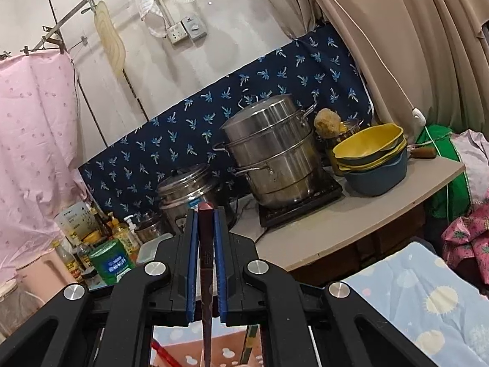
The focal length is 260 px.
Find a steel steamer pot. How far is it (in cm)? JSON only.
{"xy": [271, 145], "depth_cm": 74.5}
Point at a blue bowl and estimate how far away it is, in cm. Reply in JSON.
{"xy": [374, 181], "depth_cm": 60.7}
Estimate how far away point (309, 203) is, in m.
0.748
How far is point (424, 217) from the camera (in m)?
0.597
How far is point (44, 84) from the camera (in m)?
1.127
